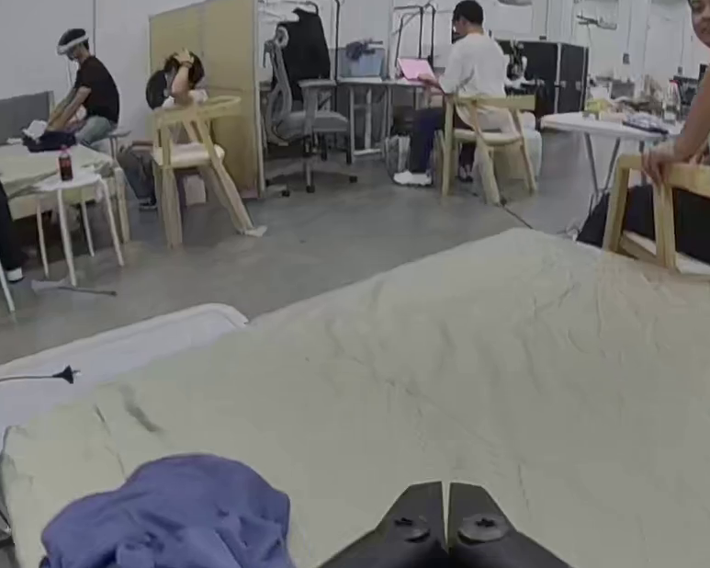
Question: how much behind the surface at 703,429 is the surface at 50,227
Roughly is fine.
Answer: 206 cm.

Question: whats closer to the camera the surface at 172,190 or the surface at 637,562
Answer: The surface at 637,562.

Question: Is the camera more than 600 cm away from the surface at 546,176? Reply YES or NO.
Answer: NO.

Question: Estimate the true distance between the surface at 50,227 and the surface at 172,190. Roughly is fine.
Answer: 76 cm.

